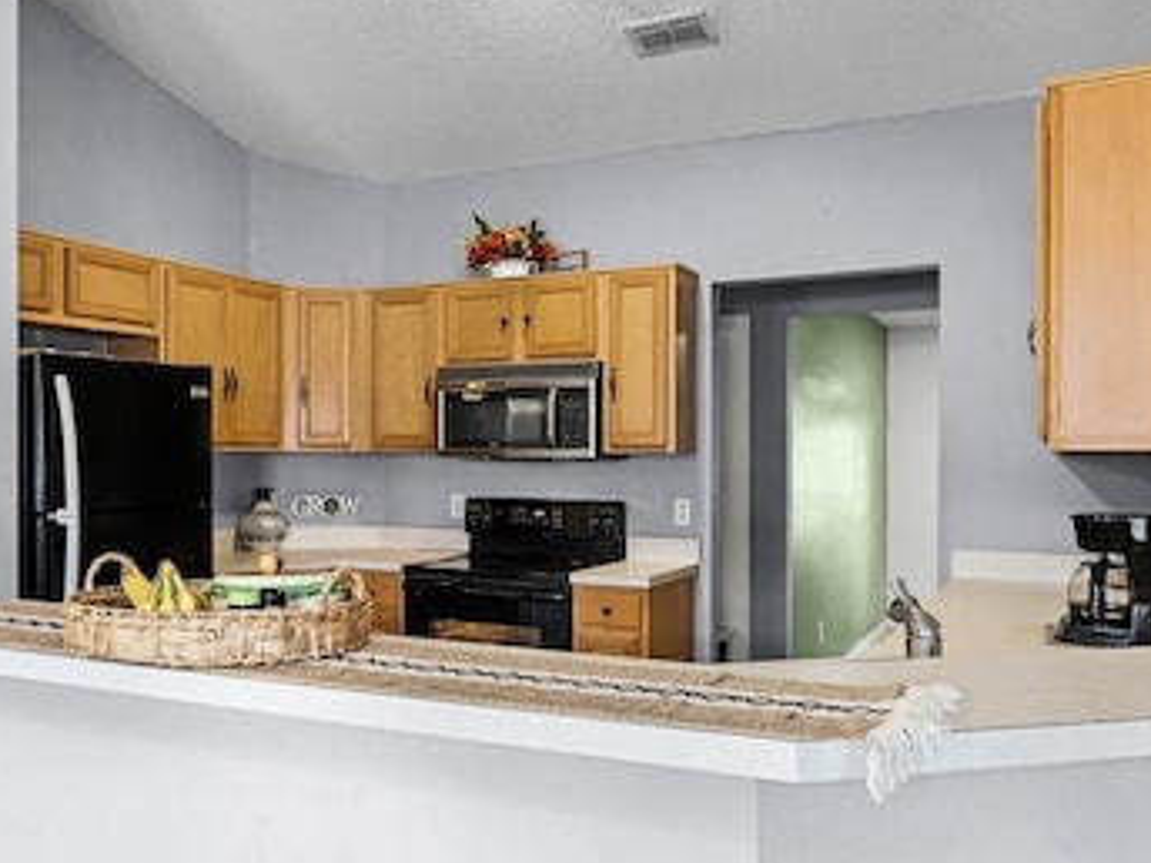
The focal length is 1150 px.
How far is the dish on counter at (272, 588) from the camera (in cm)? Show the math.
Opposite edges: (208, 592), (330, 590)
Real size ≈ 18.0 cm
Size in the image = √((330 − 208)² + (592 − 590)²) = 122 px
Distance from the camera = focal length × real size ÷ size in the image = 1150 × 18.0 ÷ 122 = 169.7 cm
